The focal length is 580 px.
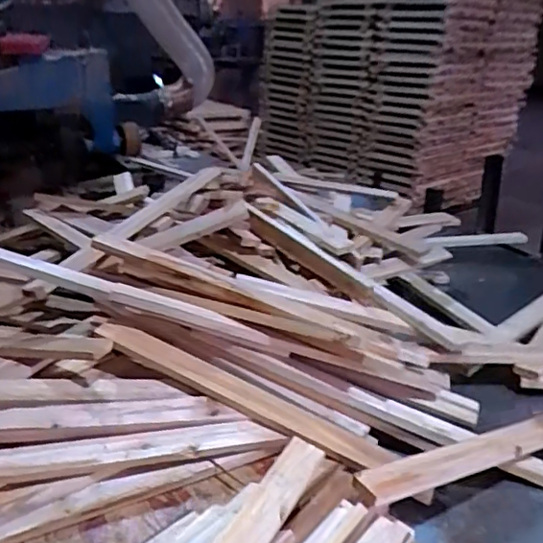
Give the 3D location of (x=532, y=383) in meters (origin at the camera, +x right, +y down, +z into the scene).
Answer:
(0.410, 0.175, 0.911)

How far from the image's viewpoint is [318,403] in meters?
0.825

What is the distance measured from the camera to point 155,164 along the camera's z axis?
5.809ft

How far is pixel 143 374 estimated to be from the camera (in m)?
0.846

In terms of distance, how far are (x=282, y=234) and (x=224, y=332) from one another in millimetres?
371

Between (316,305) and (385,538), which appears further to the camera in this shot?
(316,305)

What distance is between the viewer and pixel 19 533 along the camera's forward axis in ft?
2.075

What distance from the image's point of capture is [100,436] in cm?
71.1

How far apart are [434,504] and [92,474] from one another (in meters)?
0.412

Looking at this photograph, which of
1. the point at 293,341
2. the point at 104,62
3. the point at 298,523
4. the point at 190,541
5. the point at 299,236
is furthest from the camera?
the point at 104,62

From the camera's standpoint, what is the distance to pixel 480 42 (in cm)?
251.5

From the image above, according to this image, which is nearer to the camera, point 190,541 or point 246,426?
point 190,541

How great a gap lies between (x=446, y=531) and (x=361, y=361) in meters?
0.242

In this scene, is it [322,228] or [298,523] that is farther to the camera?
[322,228]

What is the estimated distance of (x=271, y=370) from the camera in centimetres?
84.3

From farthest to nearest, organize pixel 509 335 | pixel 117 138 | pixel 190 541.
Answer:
pixel 117 138 → pixel 509 335 → pixel 190 541

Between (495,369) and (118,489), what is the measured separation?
626mm

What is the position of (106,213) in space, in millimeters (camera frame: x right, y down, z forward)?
(-342, -121, 1207)

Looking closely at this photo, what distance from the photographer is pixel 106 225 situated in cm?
115.5

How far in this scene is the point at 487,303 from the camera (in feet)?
4.513

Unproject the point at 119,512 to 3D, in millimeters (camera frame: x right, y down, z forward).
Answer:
(-176, 280, 673)

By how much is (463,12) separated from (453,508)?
228.8 cm

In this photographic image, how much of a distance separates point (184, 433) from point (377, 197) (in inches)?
36.26
